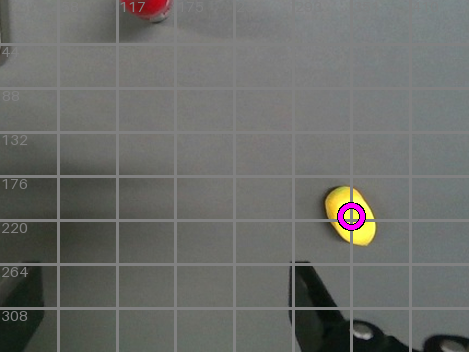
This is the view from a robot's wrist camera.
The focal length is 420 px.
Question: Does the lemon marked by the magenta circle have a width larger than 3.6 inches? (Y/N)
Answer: N

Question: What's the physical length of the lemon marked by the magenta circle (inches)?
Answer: 3.3 inches

